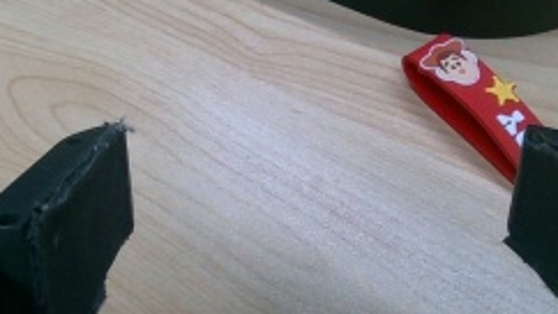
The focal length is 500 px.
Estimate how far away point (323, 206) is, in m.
0.14
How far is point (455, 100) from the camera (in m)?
0.16
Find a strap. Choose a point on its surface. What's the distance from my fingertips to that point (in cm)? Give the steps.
Where the fingertips would meet: at (317, 163), depth ≈ 11.2 cm
Strap: at (469, 93), depth ≈ 15.0 cm
Forward = object depth − fingertip depth = 15.0 − 11.2 = 3.8 cm
Right of the fingertips ≈ 4.9 cm
Down from the fingertips ≈ -1.9 cm
Total distance = √(forward² + right² + down²) = √(3.8² + 4.9² + (-1.9)²) = 6.5 cm
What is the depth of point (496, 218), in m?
0.14
